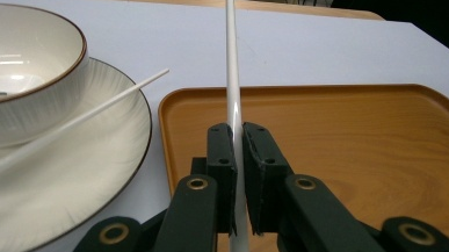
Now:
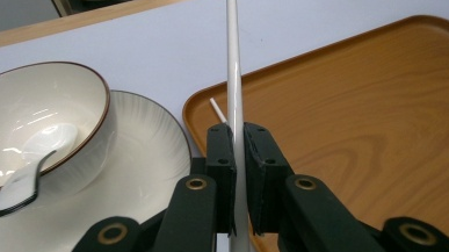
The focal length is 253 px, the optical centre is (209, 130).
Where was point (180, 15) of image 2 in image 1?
[195, 17]
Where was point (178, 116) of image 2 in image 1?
[153, 106]
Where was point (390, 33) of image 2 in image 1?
[389, 93]
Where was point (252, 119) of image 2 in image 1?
hidden
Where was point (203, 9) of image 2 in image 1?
[219, 19]
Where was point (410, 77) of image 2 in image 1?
[397, 138]
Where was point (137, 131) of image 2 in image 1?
[107, 107]
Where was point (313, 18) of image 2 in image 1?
[321, 58]
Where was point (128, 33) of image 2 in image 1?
[138, 17]
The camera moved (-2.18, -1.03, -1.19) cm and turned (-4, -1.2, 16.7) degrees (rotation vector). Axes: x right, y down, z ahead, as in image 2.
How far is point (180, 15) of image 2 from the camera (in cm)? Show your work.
Same point in image 1: (195, 17)
Lens distortion: small
Corrected for the turn = (195, 17) rotated by (4, 1.2, -16.7) degrees = (164, 4)
Shift in x = 164 - 180 = -16 px
Pixels from centre = 164 - 209 = -45 px
Depth = (focal length × move right - pixels from centre × move ahead) / shift = (253 × (-2.18) - (-45) × (-1.19)) / (-16) = (-551.54 - 53.55) / (-16) = -605.09 / (-16) = 37.8 cm
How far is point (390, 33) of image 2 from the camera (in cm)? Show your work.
Same point in image 1: (389, 93)
Lens distortion: small
Corrected for the turn = (389, 93) rotated by (4, 1.2, -16.7) degrees = (379, 21)
Shift in y = 21 - 33 = -12 px
Pixels from centre = 21 - 130 = -109 px
Depth = (focal length × move down - pixels from centre × move ahead) / shift = (253 × (-1.03) - (-109) × (-1.19)) / (-12) = (-260.59 - 129.71) / (-12) = -390.3 / (-12) = 32.5 cm
